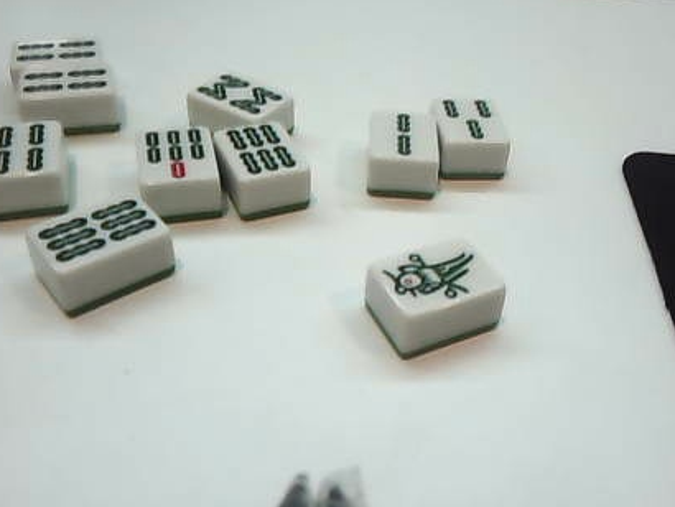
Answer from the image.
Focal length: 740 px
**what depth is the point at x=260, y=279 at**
The point at x=260, y=279 sits about 0.301 metres away.

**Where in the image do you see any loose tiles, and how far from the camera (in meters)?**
x=183, y=178, 0.315 metres

